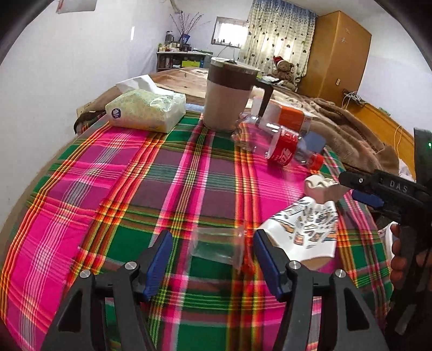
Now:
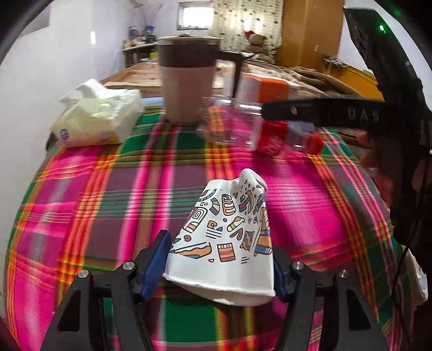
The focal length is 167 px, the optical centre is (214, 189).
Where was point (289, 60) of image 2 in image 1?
[311, 90]
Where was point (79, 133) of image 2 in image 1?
[132, 116]
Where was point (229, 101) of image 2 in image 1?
[257, 119]
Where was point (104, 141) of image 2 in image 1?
[152, 127]
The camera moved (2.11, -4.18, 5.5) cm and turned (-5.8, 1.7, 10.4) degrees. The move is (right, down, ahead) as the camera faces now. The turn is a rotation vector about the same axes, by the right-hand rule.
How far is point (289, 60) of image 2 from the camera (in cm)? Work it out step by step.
Same point in image 1: (311, 90)
Lens distortion: too large to triangulate
Estimated depth ≈ 144.5 cm
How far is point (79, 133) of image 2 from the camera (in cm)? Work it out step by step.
Same point in image 1: (132, 116)
Lens distortion: too large to triangulate
Estimated depth ≈ 16.4 cm
